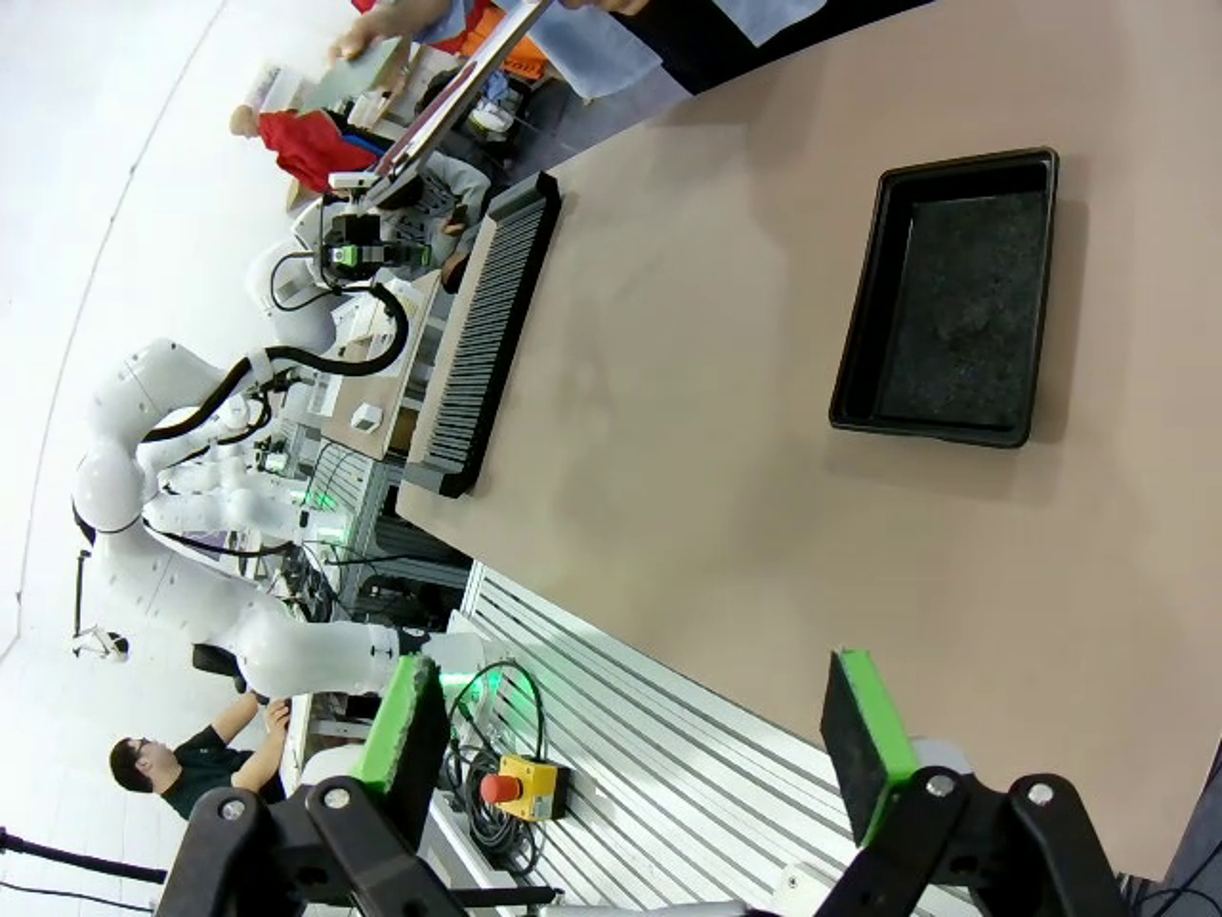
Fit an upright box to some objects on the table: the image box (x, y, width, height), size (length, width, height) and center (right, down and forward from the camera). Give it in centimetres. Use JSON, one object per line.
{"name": "black baking tray", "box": [829, 147, 229, 300], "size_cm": [18.7, 13.0, 3.0], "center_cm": [21.4, -10.0, 37.9]}

